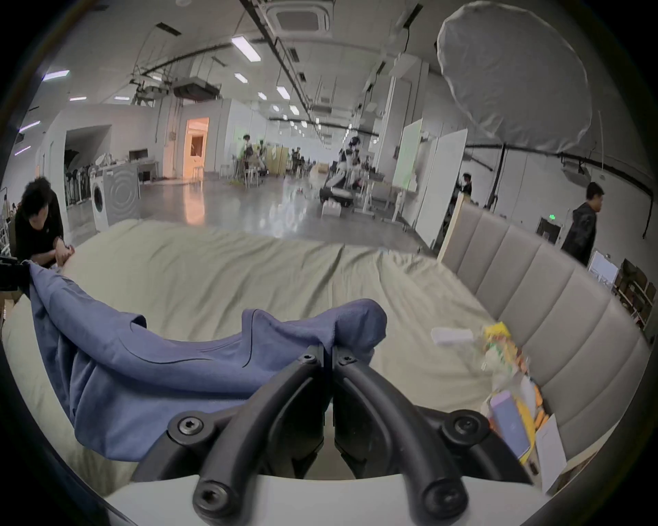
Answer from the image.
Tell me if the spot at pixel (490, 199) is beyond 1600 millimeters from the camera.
No
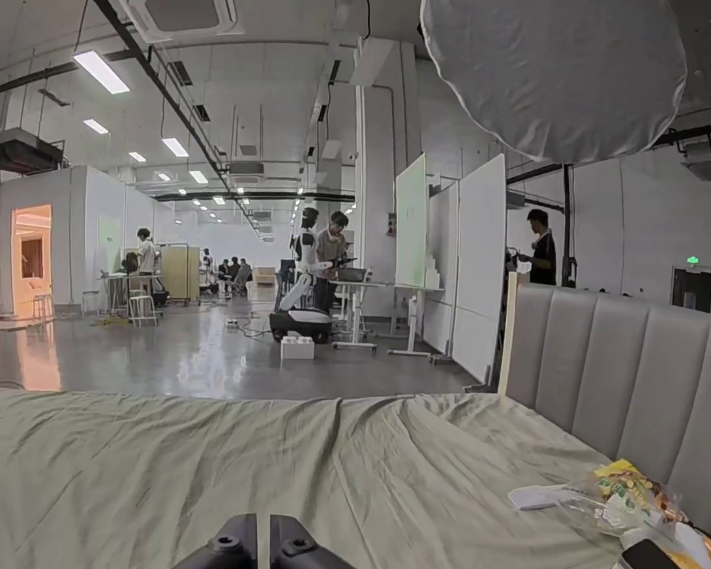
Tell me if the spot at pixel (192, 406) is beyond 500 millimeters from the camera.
Yes
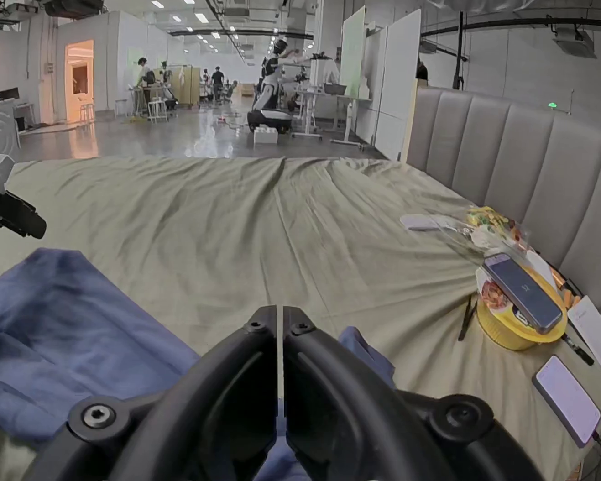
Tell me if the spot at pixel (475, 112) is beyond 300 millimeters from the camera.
Yes
